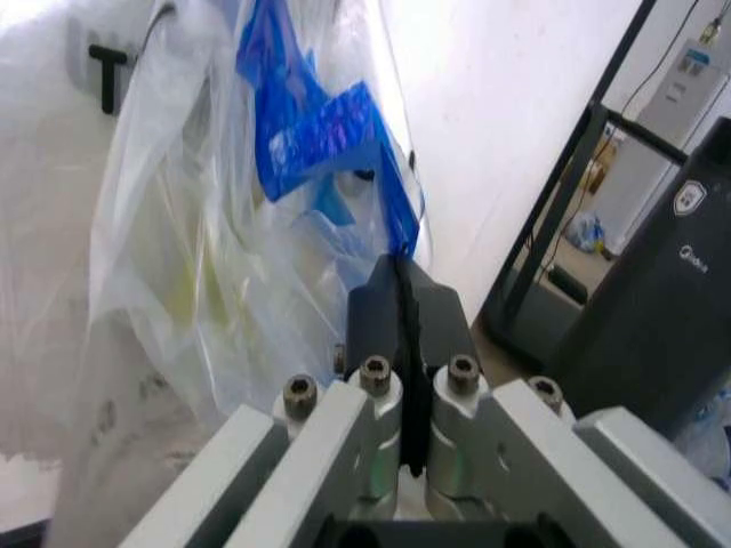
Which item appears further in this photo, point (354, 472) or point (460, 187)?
point (460, 187)

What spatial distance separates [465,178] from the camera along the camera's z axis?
19.77 inches

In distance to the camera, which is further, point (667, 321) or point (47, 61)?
point (667, 321)

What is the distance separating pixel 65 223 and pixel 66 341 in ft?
0.247

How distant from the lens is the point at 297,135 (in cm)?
14.7

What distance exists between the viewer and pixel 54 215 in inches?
8.93

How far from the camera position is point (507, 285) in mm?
1239

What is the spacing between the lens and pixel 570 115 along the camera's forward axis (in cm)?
56.3

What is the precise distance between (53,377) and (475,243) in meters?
0.535

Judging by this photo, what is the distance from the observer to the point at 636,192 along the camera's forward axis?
213.2 centimetres

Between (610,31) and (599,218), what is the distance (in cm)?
204.8

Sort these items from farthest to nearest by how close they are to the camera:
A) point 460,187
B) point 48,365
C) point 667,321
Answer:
point 667,321
point 460,187
point 48,365

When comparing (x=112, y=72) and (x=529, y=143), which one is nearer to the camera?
(x=112, y=72)

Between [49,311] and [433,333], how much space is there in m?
0.278

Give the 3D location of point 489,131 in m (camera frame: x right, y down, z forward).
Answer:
(0.164, -0.140, 0.480)

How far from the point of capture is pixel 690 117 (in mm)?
1830

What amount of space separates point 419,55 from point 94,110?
278mm

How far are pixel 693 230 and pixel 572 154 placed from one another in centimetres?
50.3

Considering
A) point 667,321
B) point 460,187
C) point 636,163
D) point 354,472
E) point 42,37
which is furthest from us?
point 636,163

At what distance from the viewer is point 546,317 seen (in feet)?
4.052

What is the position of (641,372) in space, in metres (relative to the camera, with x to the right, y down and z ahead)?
(0.485, 0.127, 0.641)

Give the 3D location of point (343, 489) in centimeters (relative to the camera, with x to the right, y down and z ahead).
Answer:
(-0.4, 3.1, 7.2)

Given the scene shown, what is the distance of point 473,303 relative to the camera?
27.45 inches
